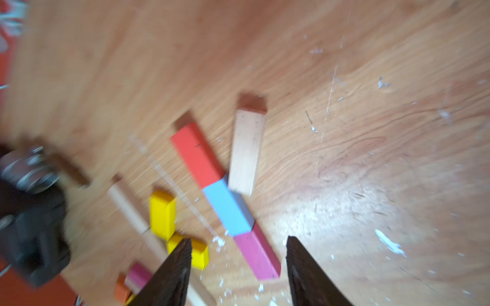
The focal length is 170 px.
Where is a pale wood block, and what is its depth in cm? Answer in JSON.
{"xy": [249, 120], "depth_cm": 15.0}
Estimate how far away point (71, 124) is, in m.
0.27
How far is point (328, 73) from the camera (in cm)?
13.1
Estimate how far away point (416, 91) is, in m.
0.12
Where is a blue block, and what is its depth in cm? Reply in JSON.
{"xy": [227, 202], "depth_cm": 18.5}
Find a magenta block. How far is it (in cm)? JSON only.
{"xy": [256, 249], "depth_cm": 19.0}
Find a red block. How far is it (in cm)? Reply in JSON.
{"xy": [189, 142], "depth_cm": 17.9}
